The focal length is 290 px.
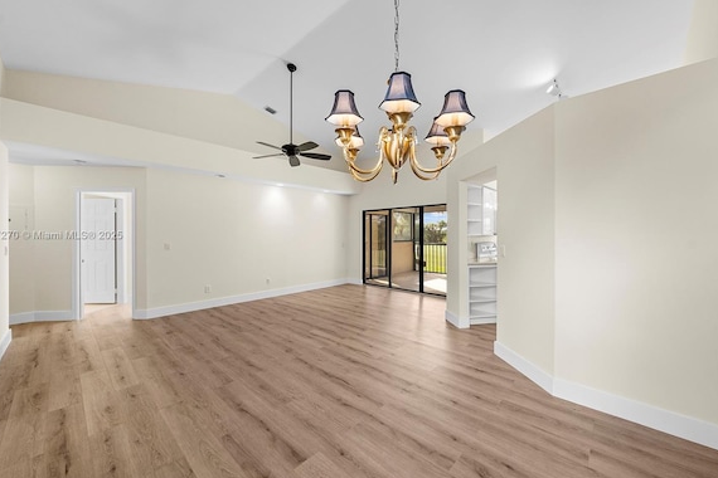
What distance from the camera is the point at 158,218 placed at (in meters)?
5.06

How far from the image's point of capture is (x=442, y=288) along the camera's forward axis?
7080 millimetres

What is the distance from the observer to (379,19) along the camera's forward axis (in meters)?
3.39

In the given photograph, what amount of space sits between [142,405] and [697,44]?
5.90 metres

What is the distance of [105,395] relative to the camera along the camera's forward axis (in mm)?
2582

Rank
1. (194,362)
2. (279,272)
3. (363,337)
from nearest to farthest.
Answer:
(194,362)
(363,337)
(279,272)

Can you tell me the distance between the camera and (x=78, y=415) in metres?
2.29

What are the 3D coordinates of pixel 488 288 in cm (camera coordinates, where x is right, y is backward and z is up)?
(209, -471, -80)

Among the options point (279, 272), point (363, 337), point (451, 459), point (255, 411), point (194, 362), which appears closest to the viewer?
point (451, 459)

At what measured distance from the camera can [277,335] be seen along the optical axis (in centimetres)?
411

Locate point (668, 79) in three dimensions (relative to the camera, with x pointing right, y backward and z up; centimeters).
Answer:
(213, -198, 110)

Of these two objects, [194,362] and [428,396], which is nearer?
[428,396]

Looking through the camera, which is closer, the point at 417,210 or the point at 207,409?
the point at 207,409

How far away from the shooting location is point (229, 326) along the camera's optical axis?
450 centimetres

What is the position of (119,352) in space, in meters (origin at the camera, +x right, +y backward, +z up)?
(-2.82, -3.53, -1.34)

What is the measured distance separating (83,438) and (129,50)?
4340mm

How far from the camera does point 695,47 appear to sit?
2.76m

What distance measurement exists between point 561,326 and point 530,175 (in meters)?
1.38

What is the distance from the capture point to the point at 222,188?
19.1 ft

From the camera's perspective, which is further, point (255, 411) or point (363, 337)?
point (363, 337)

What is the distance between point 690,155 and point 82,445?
443 centimetres

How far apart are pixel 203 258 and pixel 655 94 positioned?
20.7 ft

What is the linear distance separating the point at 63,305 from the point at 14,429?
12.2ft
